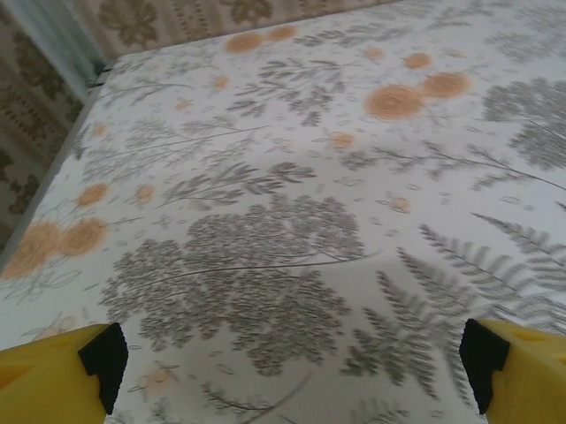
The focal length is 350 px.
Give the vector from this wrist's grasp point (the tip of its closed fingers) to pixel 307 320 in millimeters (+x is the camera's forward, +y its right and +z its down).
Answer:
(79, 9, 20)

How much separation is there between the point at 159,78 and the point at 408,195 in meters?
0.274

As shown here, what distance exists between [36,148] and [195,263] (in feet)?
0.925

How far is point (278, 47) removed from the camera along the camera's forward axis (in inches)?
13.17

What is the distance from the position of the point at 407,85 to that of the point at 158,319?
23.9cm

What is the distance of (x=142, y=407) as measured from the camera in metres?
0.163

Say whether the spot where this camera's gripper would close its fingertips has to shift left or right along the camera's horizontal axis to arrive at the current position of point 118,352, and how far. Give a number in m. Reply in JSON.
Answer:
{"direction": "left", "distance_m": 0.047}

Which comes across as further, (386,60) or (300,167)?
(386,60)

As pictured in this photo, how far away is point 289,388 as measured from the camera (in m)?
0.156

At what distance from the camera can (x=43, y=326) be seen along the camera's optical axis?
200mm

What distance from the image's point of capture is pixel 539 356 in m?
0.069

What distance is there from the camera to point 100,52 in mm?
428

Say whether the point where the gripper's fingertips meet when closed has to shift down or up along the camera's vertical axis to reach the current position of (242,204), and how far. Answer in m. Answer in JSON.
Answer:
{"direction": "up", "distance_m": 0.040}

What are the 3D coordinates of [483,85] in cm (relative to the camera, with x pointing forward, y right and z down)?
(24.8, 14.3, -9.3)

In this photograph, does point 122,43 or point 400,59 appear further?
point 122,43

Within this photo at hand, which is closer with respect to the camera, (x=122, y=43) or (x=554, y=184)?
(x=554, y=184)

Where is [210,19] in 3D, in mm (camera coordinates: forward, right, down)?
(399, -88, -225)

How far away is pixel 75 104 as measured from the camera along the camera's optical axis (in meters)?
0.422

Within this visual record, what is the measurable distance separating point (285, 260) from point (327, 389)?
0.228ft

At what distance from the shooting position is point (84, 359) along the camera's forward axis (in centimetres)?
7.8

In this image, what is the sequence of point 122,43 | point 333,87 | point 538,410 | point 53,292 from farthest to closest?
1. point 122,43
2. point 333,87
3. point 53,292
4. point 538,410

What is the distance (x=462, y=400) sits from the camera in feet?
0.461

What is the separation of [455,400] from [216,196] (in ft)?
0.572

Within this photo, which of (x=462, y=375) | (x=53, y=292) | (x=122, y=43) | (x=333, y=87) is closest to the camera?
(x=462, y=375)

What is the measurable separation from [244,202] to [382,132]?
108 mm

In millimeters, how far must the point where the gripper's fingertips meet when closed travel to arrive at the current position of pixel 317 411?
76

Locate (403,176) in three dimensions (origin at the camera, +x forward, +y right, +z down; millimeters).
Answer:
(214, 73, -23)
